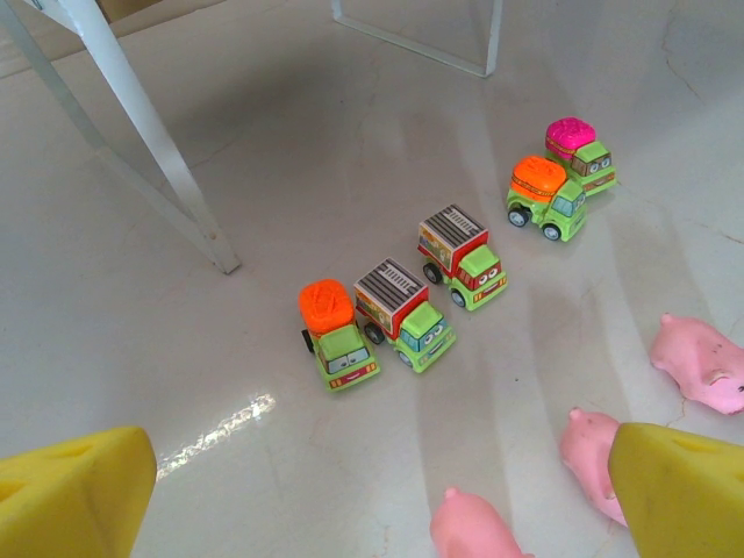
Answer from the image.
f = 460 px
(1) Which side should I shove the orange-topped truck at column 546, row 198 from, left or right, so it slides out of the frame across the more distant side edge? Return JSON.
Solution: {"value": "right"}
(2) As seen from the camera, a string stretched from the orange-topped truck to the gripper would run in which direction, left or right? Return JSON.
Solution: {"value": "left"}
